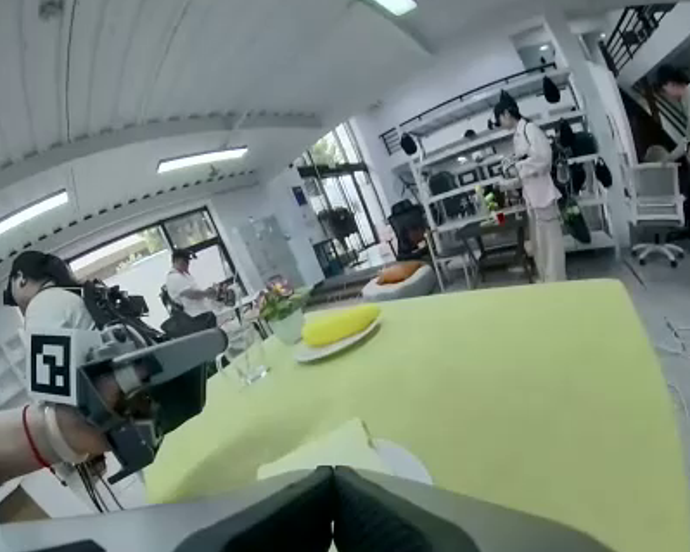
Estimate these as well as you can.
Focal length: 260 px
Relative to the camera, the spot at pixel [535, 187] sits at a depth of 1.75 metres.
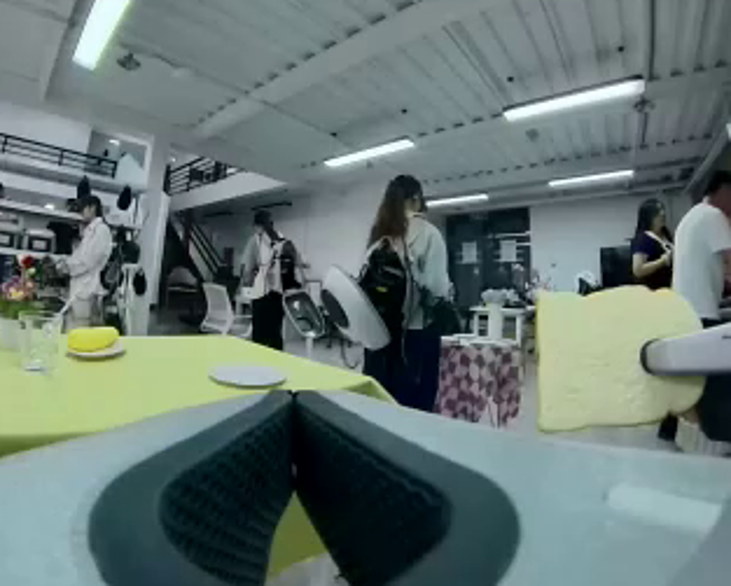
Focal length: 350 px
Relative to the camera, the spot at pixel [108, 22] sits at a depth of 1.41 metres.
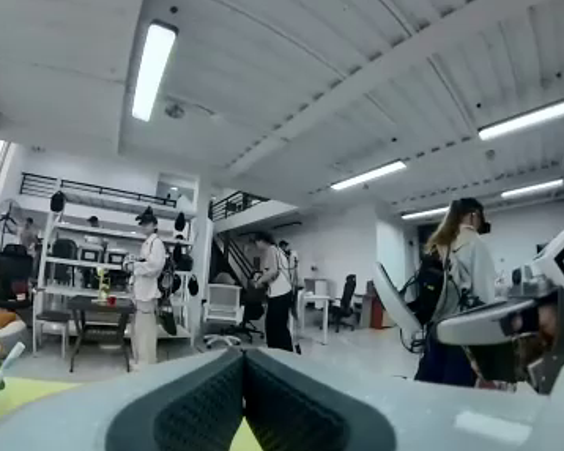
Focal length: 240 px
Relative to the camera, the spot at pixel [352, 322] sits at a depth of 4.99 metres.
